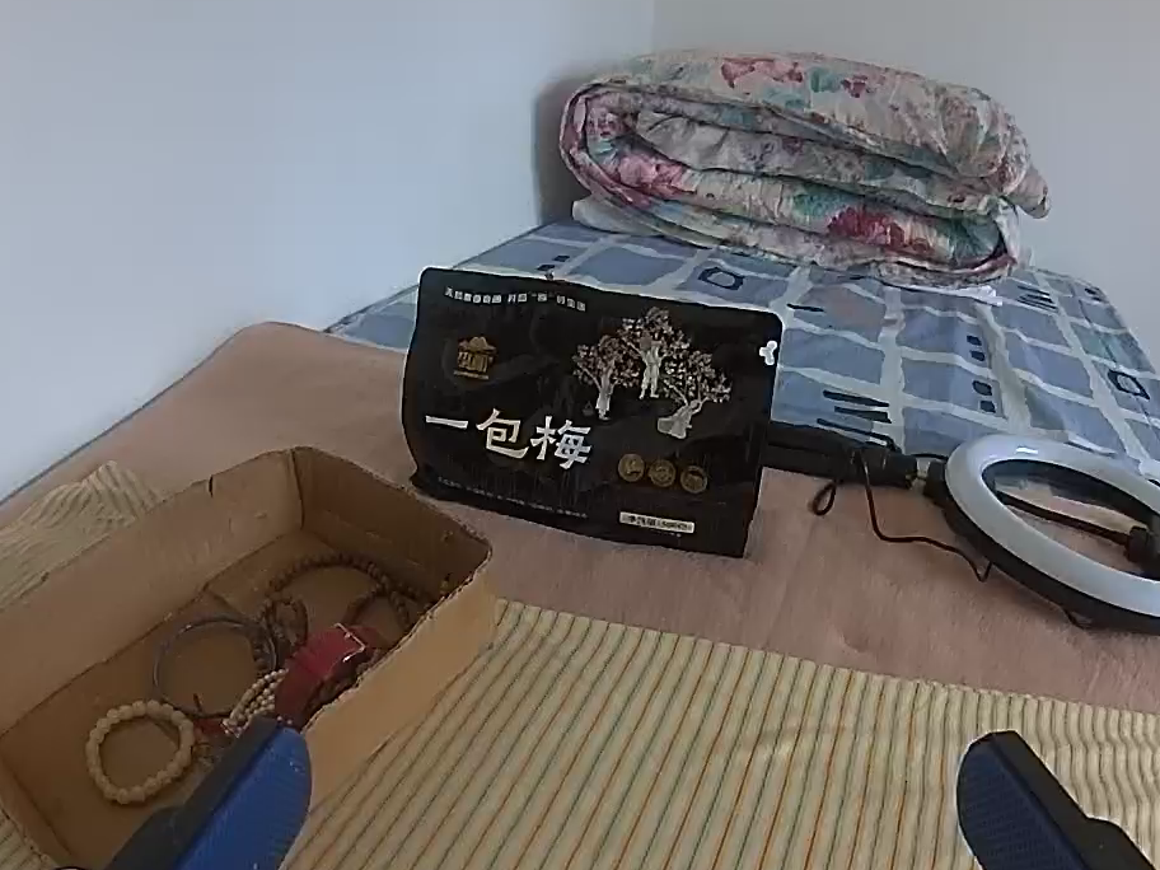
1. Am I right that the black snack pouch @ (597, 428) is wider than 10 cm?
A. Yes B. No
A
2. what's the real distance the red watch @ (321, 664) to the open cardboard box @ (416, 531)
A. 118 cm B. 12 cm C. 25 cm D. 55 cm
B
3. Order the black snack pouch @ (597, 428) and the red watch @ (321, 664) by distance to the camera: which is closest?
A. the black snack pouch B. the red watch
B
